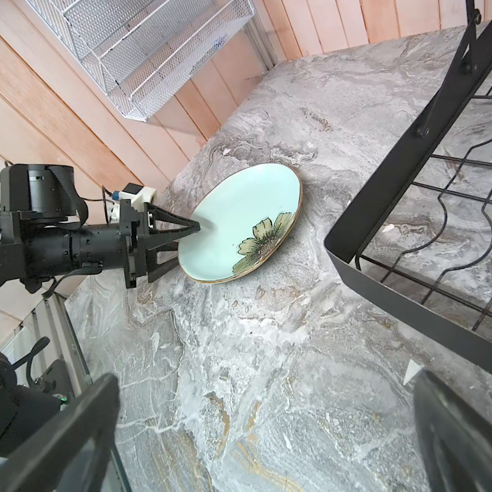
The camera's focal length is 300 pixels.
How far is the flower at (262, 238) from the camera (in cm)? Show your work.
Real size: about 9.8 cm
Edge pixels: (235, 273), (284, 212)
Size in pixels = sqrt((284 - 235)^2 + (273 - 212)^2) = 78 px
Distance = focal length * real size / size in pixels = 300 * 9.8 / 78 = 37.7 cm
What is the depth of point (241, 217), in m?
0.449
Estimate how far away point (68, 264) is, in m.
0.359
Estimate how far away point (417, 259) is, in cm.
27.8
